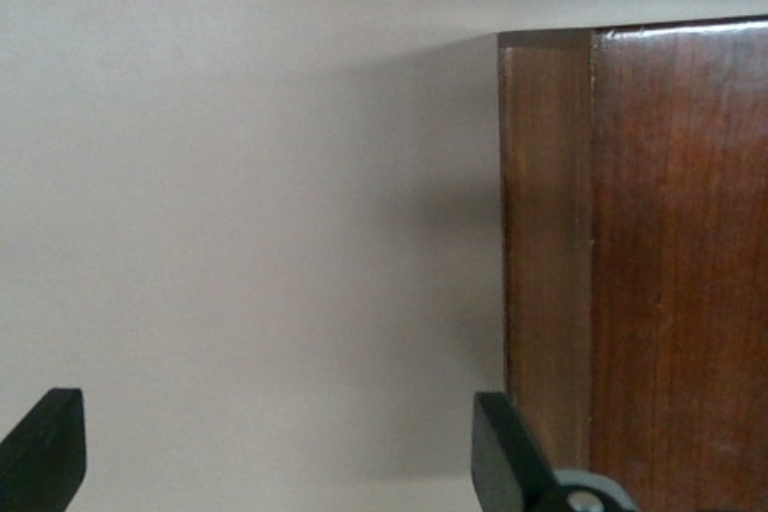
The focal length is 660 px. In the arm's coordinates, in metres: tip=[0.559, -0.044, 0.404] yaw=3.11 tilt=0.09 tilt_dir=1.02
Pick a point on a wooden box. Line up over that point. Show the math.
Wooden box: at (680, 159)
Going straight down, the gripper lands at: (327, 171)
Gap right in the picture ≈ 0.193 m
Gap up in the picture ≈ 0.036 m
Picture right, in the arm's axes = (cos(yaw), sin(yaw)) = (cos(3.11), sin(3.11)) = (-1.000, 0.032)
Picture up, in the arm's axes = (-sin(yaw), cos(yaw)) = (-0.032, -1.000)
Move = gap right × picture right + gap up × picture up = 0.193 × (-1.000, 0.032) + 0.036 × (-0.032, -1.000) = (-0.194, -0.030) m
Target = tip + move = (0.559, -0.044) + (-0.194, -0.030) = (0.365, -0.074) m
Distance to move = √((-0.194)² + (-0.030)²) = 0.196 m
Already lined up (within 0.02 m)? 0.196 ≥ 0.02, so no
